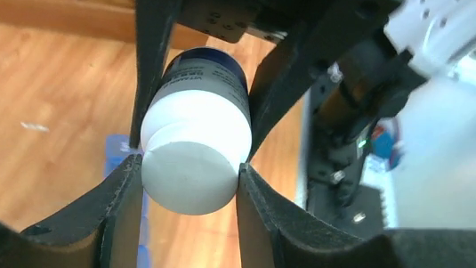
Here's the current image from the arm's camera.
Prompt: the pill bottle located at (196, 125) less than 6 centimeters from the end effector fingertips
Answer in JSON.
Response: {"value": true}

